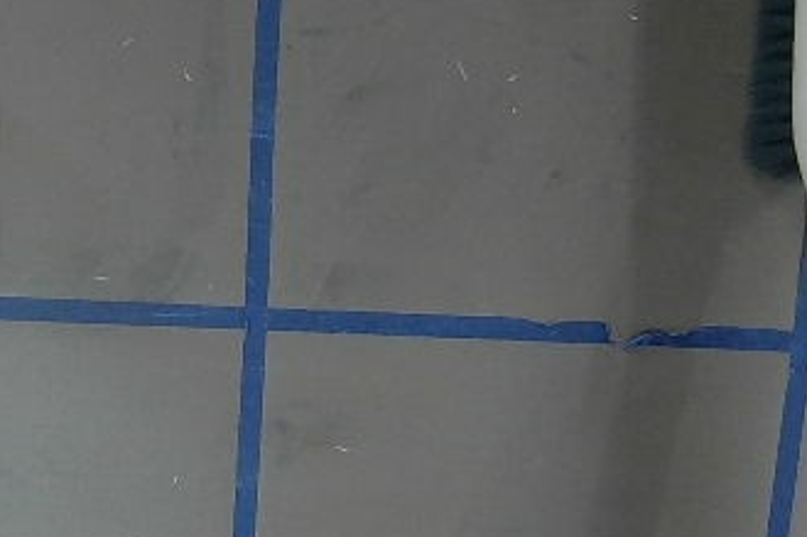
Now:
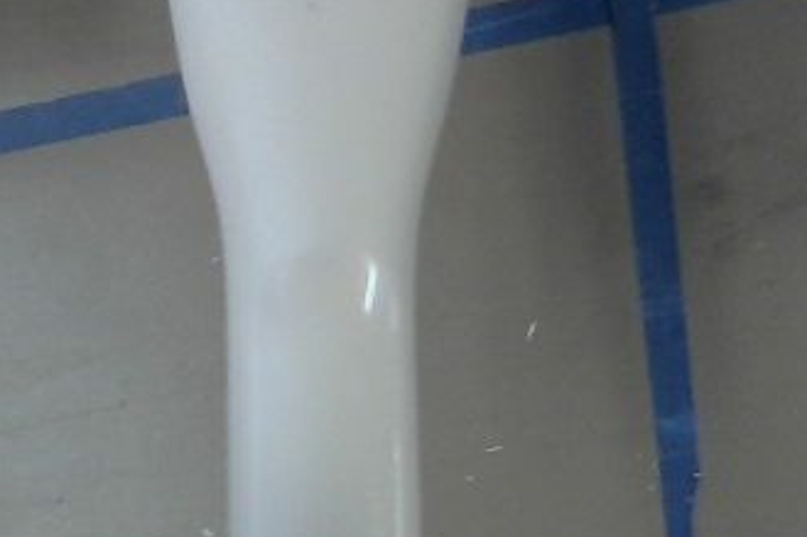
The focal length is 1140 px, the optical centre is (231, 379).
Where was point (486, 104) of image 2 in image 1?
[174, 354]
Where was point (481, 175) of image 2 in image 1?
[164, 390]
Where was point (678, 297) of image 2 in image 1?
[256, 479]
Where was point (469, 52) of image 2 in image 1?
[170, 326]
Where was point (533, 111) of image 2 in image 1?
[197, 364]
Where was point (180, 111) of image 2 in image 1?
[10, 318]
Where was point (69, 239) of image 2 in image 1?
out of view
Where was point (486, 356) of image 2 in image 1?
[149, 489]
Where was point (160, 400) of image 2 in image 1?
out of view
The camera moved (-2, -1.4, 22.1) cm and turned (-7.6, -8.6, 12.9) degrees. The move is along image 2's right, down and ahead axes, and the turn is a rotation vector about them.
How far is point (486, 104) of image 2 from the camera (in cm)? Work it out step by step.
Same point in image 1: (174, 354)
Lens distortion: small
With the camera's turn undone = (174, 354) rotated by (7.6, 8.6, -12.9) degrees = (323, 196)
Parallax in x = 323 - 486 = -163 px
Pixels from centre = 323 - 231 = 92 px
Depth = (focal length * move right - pixels from centre * move ahead) / parallax = (1140 * (-2) - 92 * 22.1) / (-163) = (-2280 - 2033.2) / (-163) = -4313.2 / (-163) = 26.5 cm
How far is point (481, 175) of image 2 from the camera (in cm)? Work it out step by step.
Same point in image 1: (164, 390)
Lens distortion: small
With the camera's turn undone = (164, 390) rotated by (7.6, 8.6, -12.9) degrees = (321, 234)
Parallax in x = 321 - 481 = -160 px
Pixels from centre = 321 - 231 = 90 px
Depth = (focal length * move right - pixels from centre * move ahead) / parallax = (1140 * (-2) - 90 * 22.1) / (-160) = (-2280 - 1989) / (-160) = -4269 / (-160) = 26.7 cm
